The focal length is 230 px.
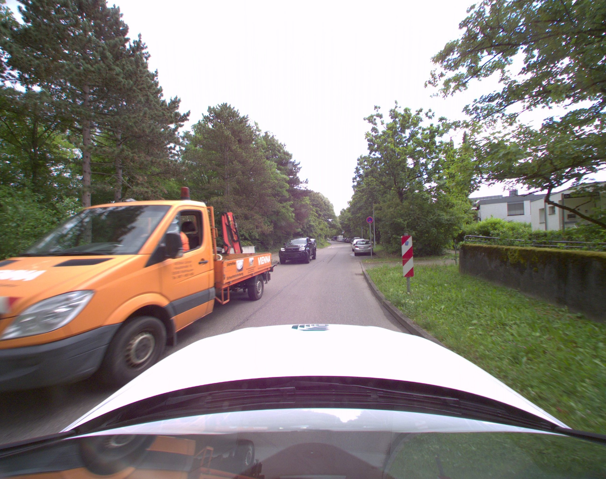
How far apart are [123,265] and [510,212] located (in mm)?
36151

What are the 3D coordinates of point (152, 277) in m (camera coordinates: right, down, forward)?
(-1.90, 0.48, 2.79)

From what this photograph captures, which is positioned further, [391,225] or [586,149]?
[391,225]

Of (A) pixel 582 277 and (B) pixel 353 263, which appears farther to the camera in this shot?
(B) pixel 353 263

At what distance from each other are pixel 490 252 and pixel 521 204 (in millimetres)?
29134

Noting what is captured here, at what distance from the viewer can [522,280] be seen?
4.92 m

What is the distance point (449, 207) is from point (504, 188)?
7.70 m

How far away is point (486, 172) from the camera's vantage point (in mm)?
5720

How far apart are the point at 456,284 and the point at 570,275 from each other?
6.83ft

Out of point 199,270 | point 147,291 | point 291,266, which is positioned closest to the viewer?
point 147,291

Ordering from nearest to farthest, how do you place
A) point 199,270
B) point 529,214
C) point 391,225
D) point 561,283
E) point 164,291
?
point 164,291
point 199,270
point 561,283
point 391,225
point 529,214

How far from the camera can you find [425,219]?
14212 mm

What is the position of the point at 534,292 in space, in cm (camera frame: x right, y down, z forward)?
(462, 109, 461)

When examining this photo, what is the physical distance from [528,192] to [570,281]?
12.9 feet

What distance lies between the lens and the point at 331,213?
253 feet

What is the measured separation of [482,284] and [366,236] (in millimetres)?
55405

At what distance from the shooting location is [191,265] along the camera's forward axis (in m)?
3.49

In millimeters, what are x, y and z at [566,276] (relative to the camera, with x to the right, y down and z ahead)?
(4548, 664, 3981)

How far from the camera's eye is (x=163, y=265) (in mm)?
2960

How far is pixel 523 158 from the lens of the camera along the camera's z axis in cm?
461

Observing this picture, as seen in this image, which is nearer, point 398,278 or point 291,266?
point 398,278

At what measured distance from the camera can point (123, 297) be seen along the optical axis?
2.44m

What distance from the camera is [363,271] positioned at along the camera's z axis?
394 inches
